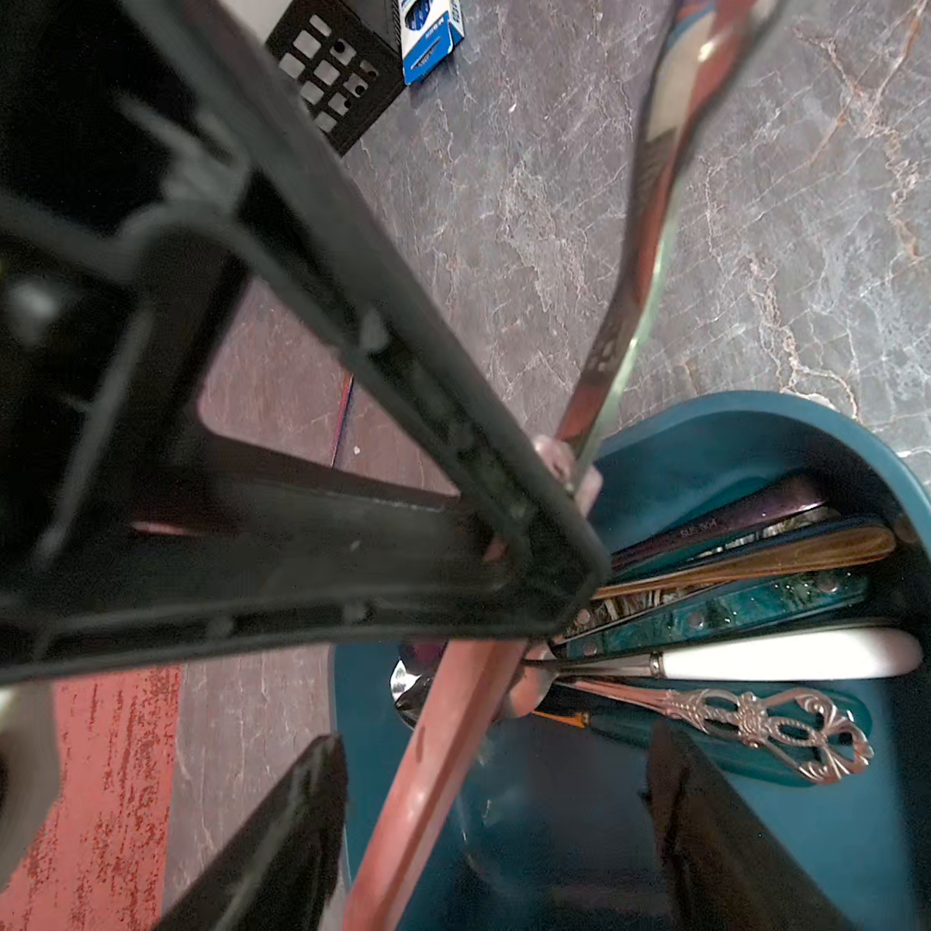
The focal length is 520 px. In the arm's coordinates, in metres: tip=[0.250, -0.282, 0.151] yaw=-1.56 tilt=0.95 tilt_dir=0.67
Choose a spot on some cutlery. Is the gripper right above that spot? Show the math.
Cutlery: at (785, 654)
Spot straight below the gripper: (499, 758)
Offset right in the picture ~ 0.020 m
Offset up in the picture ~ 0.008 m
Picture right, in the arm's axes = (cos(yaw), sin(yaw)) = (cos(-1.56), sin(-1.56)) = (0.011, -1.000)
Picture up, in the arm's axes = (-sin(yaw), cos(yaw)) = (1.000, 0.011)
Move = offset right * picture right + offset up * picture up = 0.020 * (0.011, -1.000) + 0.008 * (1.000, 0.011) = (0.008, -0.020) m
New position = tip + move = (0.250, -0.282) + (0.008, -0.020) = (0.258, -0.302) m
Distance to move = sqrt(0.008**2 + (-0.020)**2) = 0.022 m
Lined up (within 0.02 m)? 0.022 >= 0.02, so no
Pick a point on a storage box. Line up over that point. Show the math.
Storage box: at (711, 451)
Spot straight below the gripper: (499, 758)
Offset right in the picture ~ 0.009 m
Offset up in the picture ~ 0.072 m
Picture right, in the arm's axes = (cos(yaw), sin(yaw)) = (cos(-1.56), sin(-1.56)) = (0.011, -1.000)
Picture up, in the arm's axes = (-sin(yaw), cos(yaw)) = (1.000, 0.011)
Move = offset right * picture right + offset up * picture up = 0.009 * (0.011, -1.000) + 0.072 * (1.000, 0.011) = (0.072, -0.008) m
New position = tip + move = (0.250, -0.282) + (0.072, -0.008) = (0.322, -0.290) m
Distance to move = sqrt(0.072**2 + (-0.008)**2) = 0.072 m
Lined up to begin with (within 0.02 m)? 0.072 >= 0.02, so no
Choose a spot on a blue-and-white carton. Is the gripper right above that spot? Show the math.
Blue-and-white carton: at (434, 36)
Spot straight below the gripper: (499, 758)
Offset right in the picture ~ -0.156 m
Offset up in the picture ~ 0.380 m
Picture right, in the arm's axes = (cos(yaw), sin(yaw)) = (cos(-1.56), sin(-1.56)) = (0.011, -1.000)
Picture up, in the arm's axes = (-sin(yaw), cos(yaw)) = (1.000, 0.011)
Move = offset right * picture right + offset up * picture up = -0.156 * (0.011, -1.000) + 0.380 * (1.000, 0.011) = (0.378, 0.160) m
New position = tip + move = (0.250, -0.282) + (0.378, 0.160) = (0.628, -0.122) m
Distance to move = sqrt(0.378**2 + 0.160**2) = 0.410 m
Lined up (within 0.02 m)? 0.410 >= 0.02, so no
